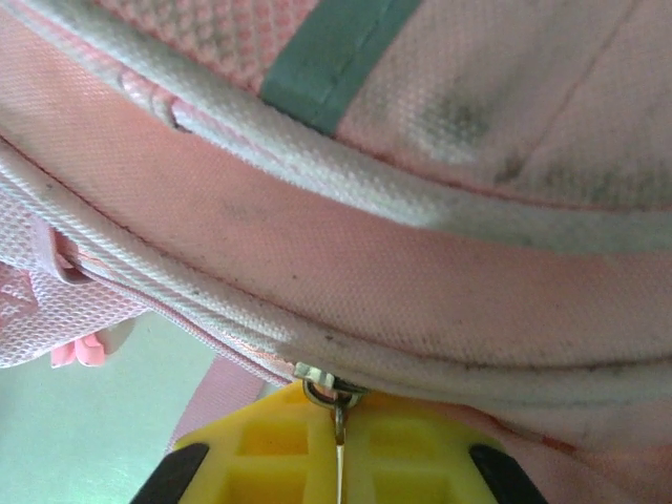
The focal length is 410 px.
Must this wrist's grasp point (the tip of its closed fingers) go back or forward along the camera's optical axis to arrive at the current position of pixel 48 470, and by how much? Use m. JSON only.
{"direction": "forward", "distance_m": 0.113}

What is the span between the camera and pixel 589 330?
2.37 inches

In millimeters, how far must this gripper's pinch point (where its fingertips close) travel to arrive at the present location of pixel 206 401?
107

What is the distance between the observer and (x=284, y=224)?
0.07 m

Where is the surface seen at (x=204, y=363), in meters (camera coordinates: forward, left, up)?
(0.179, 0.056, -0.050)

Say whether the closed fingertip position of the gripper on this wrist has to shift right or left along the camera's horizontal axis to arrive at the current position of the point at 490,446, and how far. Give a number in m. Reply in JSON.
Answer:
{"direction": "right", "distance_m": 0.023}

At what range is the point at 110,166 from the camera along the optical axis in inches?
2.76

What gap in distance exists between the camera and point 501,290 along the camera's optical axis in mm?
63

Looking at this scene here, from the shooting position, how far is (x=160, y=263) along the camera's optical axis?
0.07 meters

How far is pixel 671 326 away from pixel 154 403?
0.632 feet

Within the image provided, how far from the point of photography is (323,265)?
6.5 cm

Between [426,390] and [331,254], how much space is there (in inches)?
1.01

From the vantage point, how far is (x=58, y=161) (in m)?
0.07

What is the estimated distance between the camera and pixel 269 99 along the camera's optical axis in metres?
0.06

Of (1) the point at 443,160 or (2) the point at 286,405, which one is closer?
(1) the point at 443,160

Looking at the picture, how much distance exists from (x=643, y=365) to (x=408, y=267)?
37 millimetres

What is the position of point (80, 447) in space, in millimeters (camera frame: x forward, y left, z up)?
(201, 124, -97)

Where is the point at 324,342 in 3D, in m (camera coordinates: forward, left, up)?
(0.063, 0.001, -0.014)

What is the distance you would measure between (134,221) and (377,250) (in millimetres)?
41

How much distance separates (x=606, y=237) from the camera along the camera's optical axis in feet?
0.18

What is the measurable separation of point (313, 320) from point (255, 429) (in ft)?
0.08

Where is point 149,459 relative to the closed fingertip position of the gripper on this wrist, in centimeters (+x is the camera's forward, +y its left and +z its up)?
(9.5, 8.6, -6.3)
